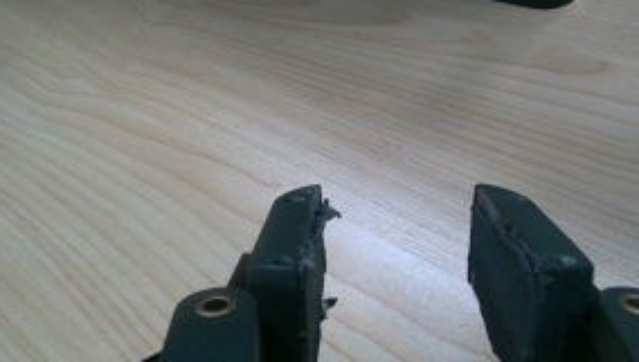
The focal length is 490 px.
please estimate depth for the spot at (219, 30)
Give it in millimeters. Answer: Approx. 256 mm.
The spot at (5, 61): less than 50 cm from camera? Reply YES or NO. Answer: YES.
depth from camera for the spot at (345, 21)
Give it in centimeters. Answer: Approx. 22.7 cm.
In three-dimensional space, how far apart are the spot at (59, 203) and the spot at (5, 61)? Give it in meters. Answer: Approx. 0.136 m.
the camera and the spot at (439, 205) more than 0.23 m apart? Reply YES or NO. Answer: NO.
